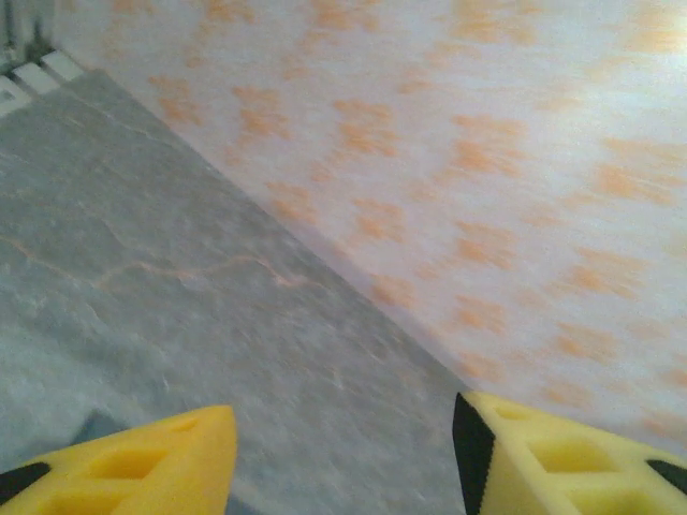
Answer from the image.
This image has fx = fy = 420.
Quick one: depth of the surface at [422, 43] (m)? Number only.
0.271
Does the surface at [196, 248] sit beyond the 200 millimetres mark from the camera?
yes
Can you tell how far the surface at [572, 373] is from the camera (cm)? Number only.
42.8
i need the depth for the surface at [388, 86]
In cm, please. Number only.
30.1
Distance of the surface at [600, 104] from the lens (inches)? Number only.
10.0
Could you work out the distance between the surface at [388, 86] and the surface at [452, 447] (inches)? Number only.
15.2
